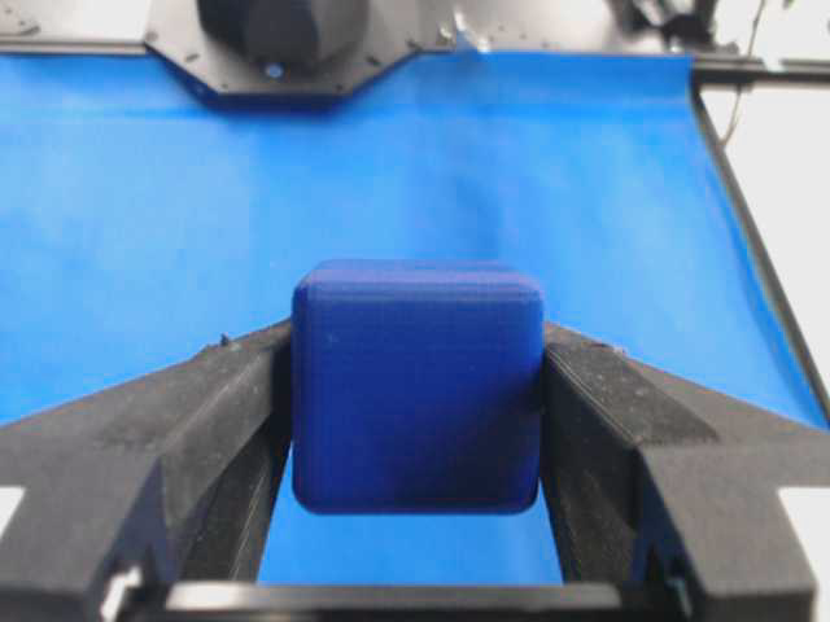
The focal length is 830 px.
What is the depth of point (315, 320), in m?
0.14
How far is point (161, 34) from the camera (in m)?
0.60
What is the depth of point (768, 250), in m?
0.52
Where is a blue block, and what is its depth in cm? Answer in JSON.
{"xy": [416, 355], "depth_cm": 13.6}
